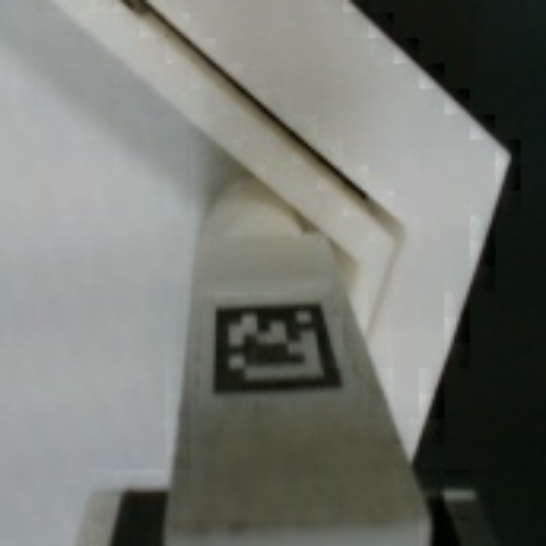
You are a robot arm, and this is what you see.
In camera coordinates, point column 58, row 220 has a depth of 5.5 inches.
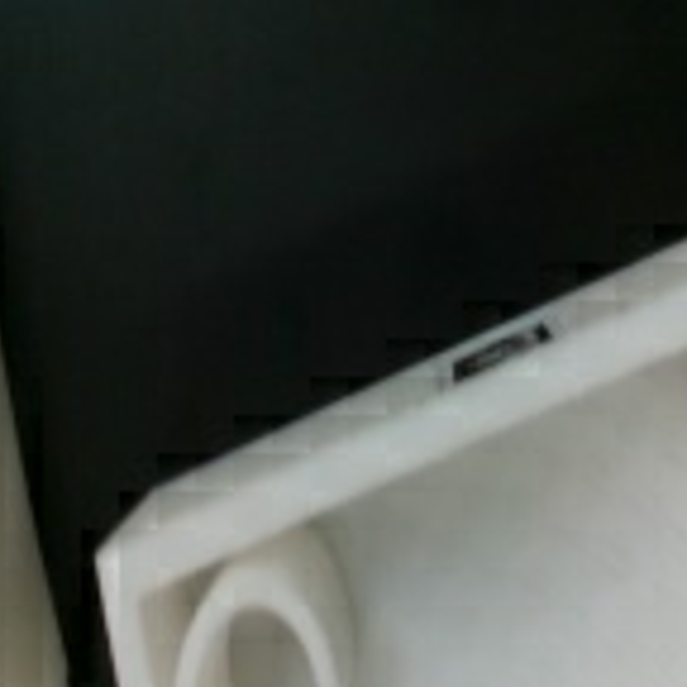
In camera coordinates, point column 245, row 260 has a depth of 6.8 inches.
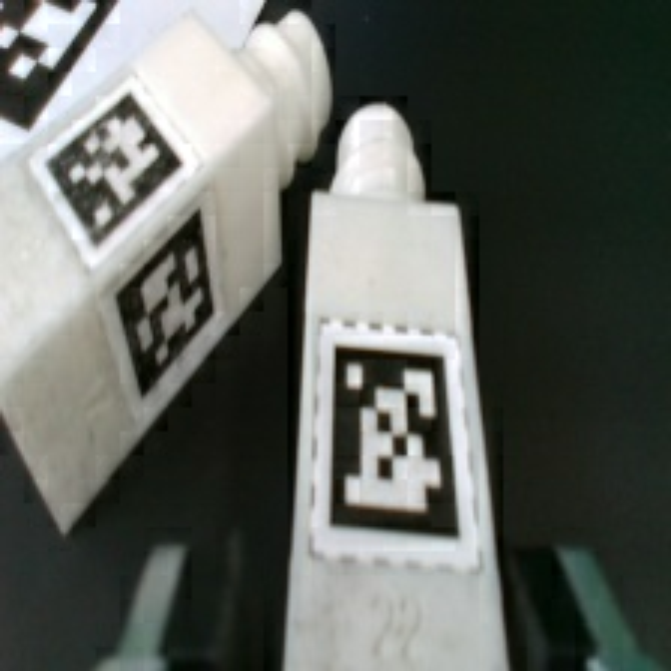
In camera coordinates, point column 334, row 420 has a depth of 3.0 inches.
